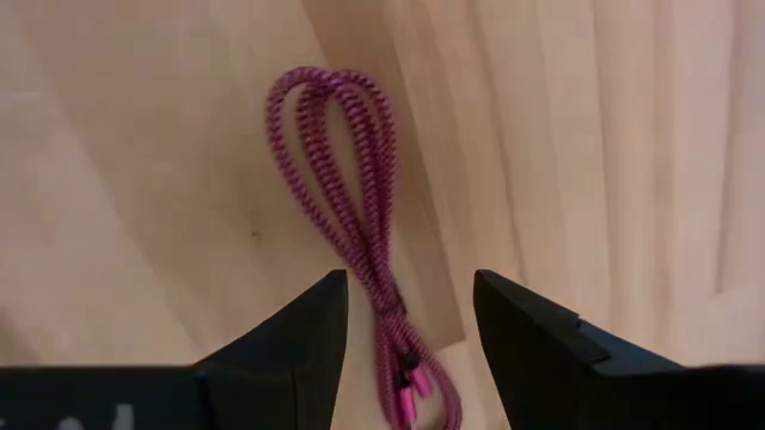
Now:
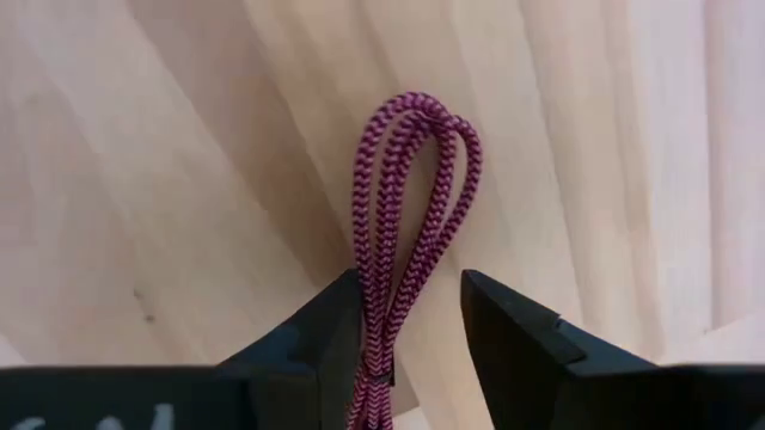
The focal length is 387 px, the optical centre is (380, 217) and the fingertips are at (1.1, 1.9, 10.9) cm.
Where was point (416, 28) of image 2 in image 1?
out of view
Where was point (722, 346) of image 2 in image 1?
[724, 311]
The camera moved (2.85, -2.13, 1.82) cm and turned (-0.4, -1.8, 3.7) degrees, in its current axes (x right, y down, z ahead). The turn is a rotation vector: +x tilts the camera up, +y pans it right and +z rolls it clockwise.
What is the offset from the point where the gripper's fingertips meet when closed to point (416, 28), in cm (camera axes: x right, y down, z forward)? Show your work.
Same point in image 1: out of view, so can't triangulate
Depth ≈ 9.8 cm
Right of the camera = (x - centre x) × depth / focal length = (416 - 380) × 9.8 / 387 = 0.9 cm
Down from the camera = (y - centre y) × depth / focal length = (28 - 217) × 9.8 / 387 = -4.8 cm
Offset = (right, down, depth) - fingertips = (0.9, -4.8, 9.8) - (1.1, 1.9, 10.9) = (-0.2, -6.7, -1.1) cm
Between the fingers? no
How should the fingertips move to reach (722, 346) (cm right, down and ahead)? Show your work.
Same point in image 1: (724, 311)
Lens distortion: small
With the camera's turn undone = (724, 311) rotated by (0.4, 1.8, -3.7) degrees = (751, 287)
Disparity in y = 287 - 346 = -59 px
Pixels from centre = 287 - 217 = 70 px
Depth = (focal length × move down - pixels from centre × move ahead) / disparity = (387 × (-2.13) - 70 × 1.82) / (-59) = (-824.31 - 127.4) / (-59) = -951.71 / (-59) = 16.1 cm
Right of the camera ≈ 14.4 cm
Down from the camera ≈ 5.5 cm
Offset = (right, down, depth) - fingertips = (14.4, 5.5, 16.1) - (1.1, 1.9, 10.9) = (13.3, 3.6, 5.2) cm
Between the fingers? no
